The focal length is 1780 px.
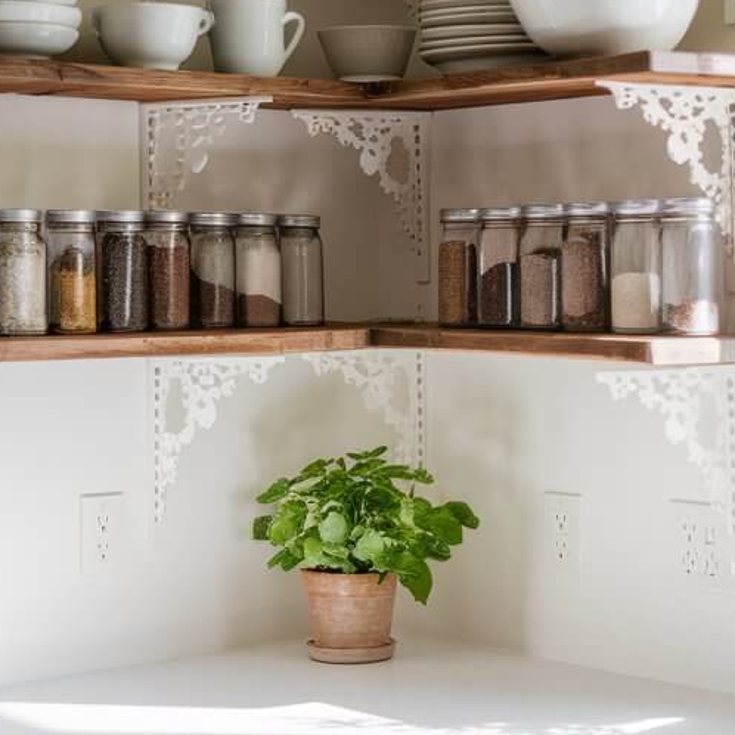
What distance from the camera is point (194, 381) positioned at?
8.51 feet

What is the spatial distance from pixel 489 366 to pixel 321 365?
0.27 m

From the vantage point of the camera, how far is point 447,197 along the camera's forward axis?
290cm

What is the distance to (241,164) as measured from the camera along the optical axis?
2768 millimetres

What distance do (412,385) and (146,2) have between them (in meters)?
0.78

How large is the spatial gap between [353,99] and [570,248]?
0.43 meters

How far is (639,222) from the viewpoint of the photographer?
2.33 m

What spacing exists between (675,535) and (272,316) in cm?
65

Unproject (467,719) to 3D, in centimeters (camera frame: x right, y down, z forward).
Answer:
(13, 45, 232)

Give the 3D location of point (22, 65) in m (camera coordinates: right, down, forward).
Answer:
(-0.43, -0.38, 2.21)

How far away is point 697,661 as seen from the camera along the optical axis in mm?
2505

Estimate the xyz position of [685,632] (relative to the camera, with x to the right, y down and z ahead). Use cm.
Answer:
(45, 37, 252)

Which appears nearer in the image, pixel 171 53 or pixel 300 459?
pixel 171 53

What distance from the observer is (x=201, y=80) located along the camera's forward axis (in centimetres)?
241

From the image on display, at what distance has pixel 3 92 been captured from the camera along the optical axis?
2446mm

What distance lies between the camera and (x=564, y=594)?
2.71 meters

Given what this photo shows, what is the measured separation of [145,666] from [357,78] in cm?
93

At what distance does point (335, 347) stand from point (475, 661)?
0.53 m

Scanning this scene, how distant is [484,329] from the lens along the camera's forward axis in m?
2.52
